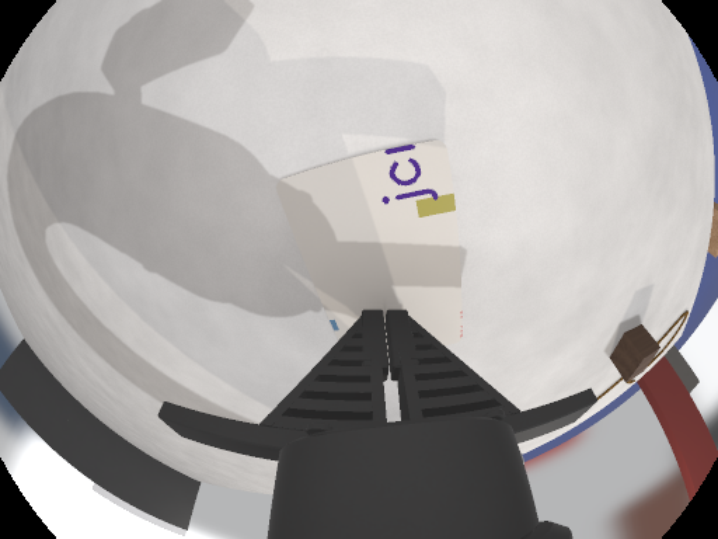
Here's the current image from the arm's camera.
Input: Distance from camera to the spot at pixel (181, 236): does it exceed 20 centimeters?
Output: No
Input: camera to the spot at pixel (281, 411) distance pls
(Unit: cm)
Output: 5.5
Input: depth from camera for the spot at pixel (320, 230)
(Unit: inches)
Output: 3.2
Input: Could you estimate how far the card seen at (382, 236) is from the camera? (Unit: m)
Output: 0.081
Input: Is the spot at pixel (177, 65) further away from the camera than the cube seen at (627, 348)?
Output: No
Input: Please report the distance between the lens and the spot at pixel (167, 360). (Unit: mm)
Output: 132
